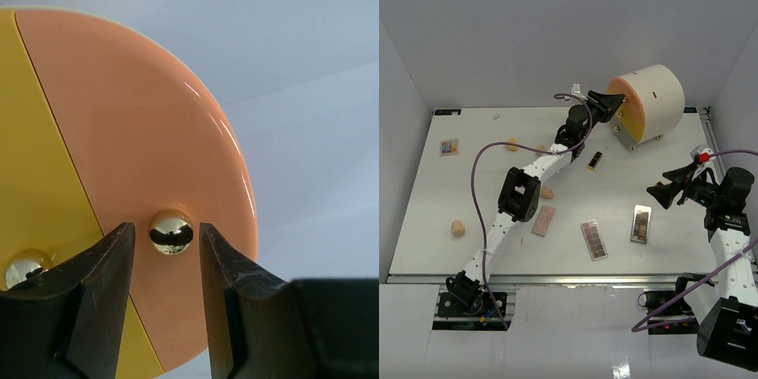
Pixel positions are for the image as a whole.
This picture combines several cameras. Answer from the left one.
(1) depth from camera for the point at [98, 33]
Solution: 12.5 cm.
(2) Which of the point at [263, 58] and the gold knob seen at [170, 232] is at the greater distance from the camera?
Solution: The point at [263, 58].
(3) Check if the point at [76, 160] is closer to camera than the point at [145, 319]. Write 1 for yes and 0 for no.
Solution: 1
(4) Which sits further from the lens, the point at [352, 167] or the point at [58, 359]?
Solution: The point at [352, 167].
